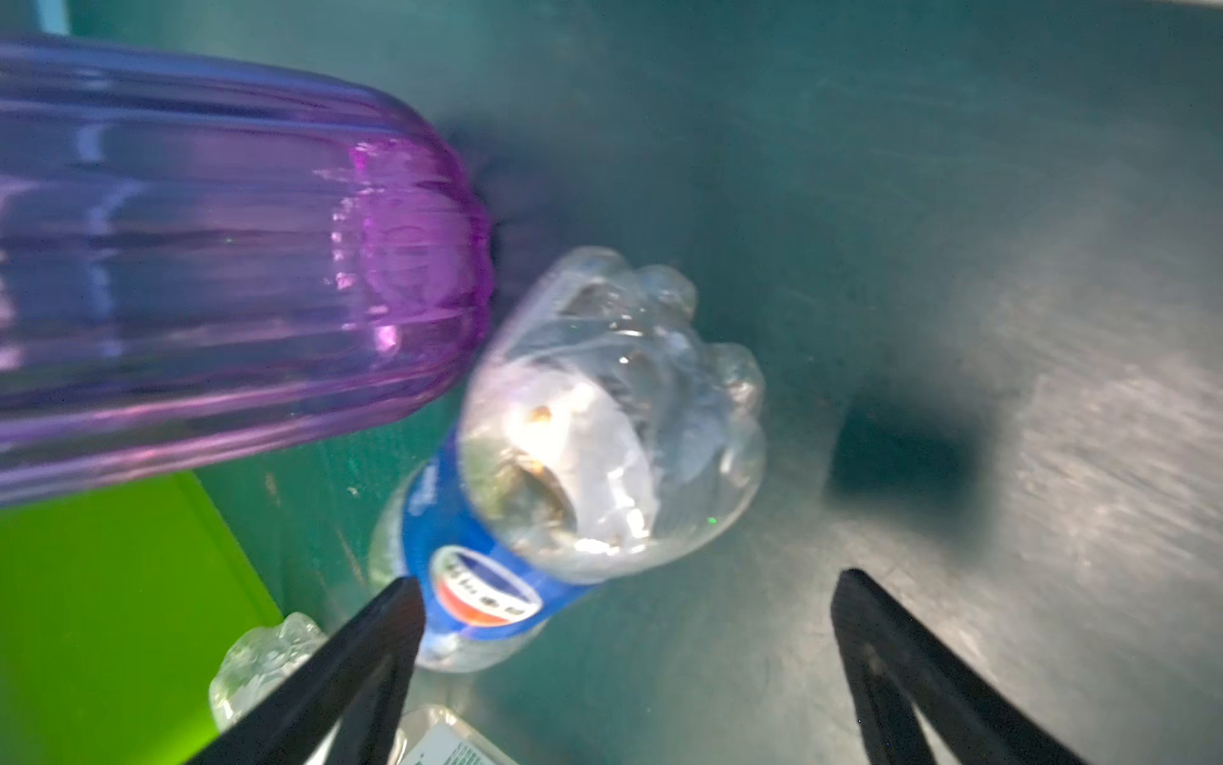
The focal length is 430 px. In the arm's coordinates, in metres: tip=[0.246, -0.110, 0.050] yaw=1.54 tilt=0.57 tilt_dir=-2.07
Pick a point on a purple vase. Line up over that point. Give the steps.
Purple vase: pixel (248, 272)
Where the gripper would land: (681, 496)
Gap right in the picture ≈ -0.082 m
Gap up in the picture ≈ 0.065 m
Picture right, in the arm's axes = (cos(yaw), sin(yaw)) = (cos(1.54), sin(1.54)) = (0.031, 1.000)
Picture up, in the arm's axes = (-sin(yaw), cos(yaw)) = (-1.000, 0.031)
Move = gap right · picture right + gap up · picture up = -0.082 · (0.031, 1.000) + 0.065 · (-1.000, 0.031) = (-0.068, -0.080) m
Target = tip + move = (0.246, -0.110) + (-0.068, -0.080) = (0.178, -0.190) m
Distance to move = √((-0.068)² + (-0.080)²) = 0.105 m
Lined up before the move (within 0.02 m)? 0.105 ≥ 0.02, so no
